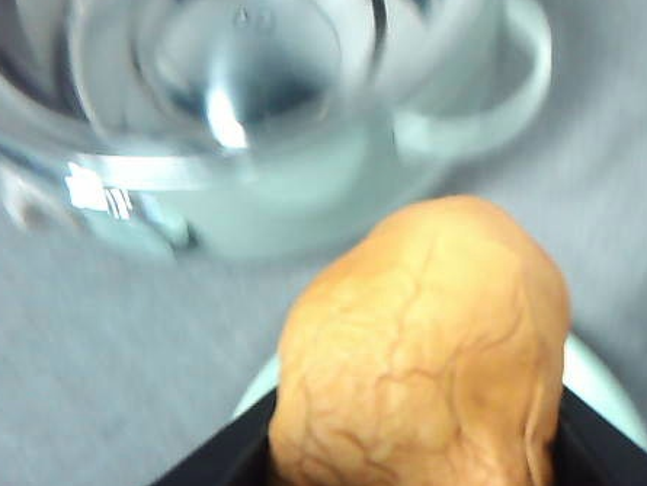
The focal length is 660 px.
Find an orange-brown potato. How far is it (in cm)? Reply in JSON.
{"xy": [413, 427], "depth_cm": 8.7}
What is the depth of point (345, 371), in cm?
9.1
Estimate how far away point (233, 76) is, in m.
0.35
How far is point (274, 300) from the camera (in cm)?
34.9
